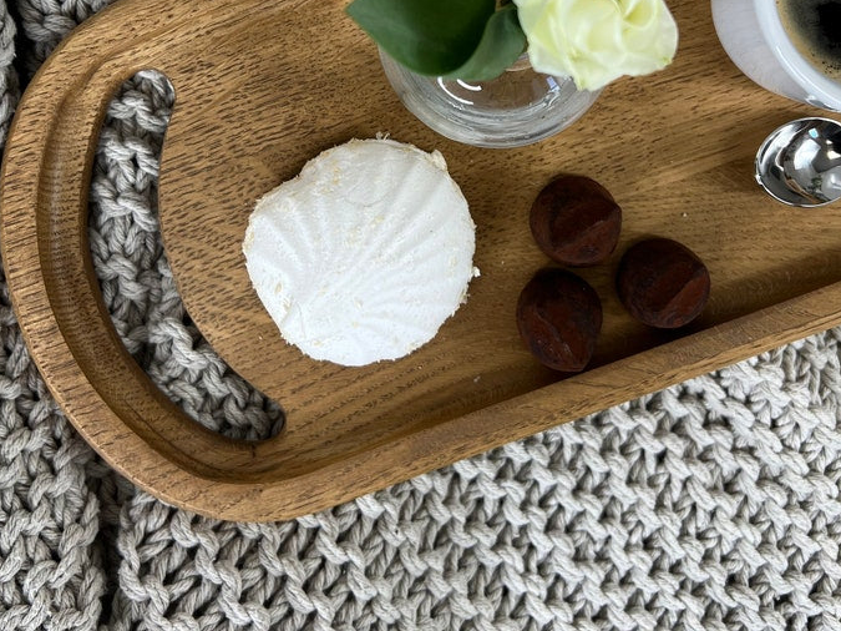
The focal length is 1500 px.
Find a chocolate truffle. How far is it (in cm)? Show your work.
Position in the image: (560, 319)
Opposite edges: (547, 267), (572, 370)
Span in pixels = sqrt((572 - 547)**2 + (370 - 267)**2) = 106 px
True span ~ 3.3 cm
Depth = focal length * true span / span in pixels = 1500 * 3.3 / 106 = 46.7 cm
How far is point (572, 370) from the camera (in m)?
0.469
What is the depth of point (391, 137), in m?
0.483
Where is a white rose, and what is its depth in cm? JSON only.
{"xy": [593, 16], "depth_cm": 32.1}
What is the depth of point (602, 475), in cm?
51.6
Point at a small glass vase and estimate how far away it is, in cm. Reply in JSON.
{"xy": [506, 94], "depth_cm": 43.3}
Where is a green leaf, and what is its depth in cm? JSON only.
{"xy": [431, 10], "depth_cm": 36.4}
